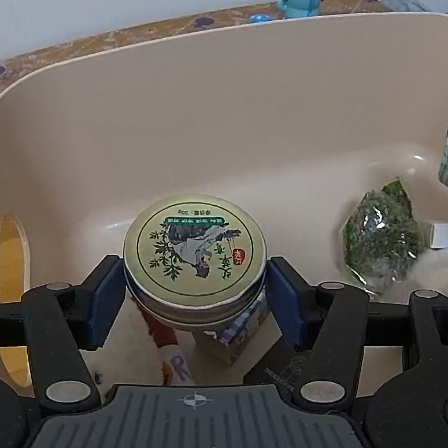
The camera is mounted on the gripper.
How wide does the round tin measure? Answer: about 47 millimetres
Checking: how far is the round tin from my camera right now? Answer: about 145 millimetres
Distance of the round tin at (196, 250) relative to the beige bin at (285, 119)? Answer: about 141 millimetres
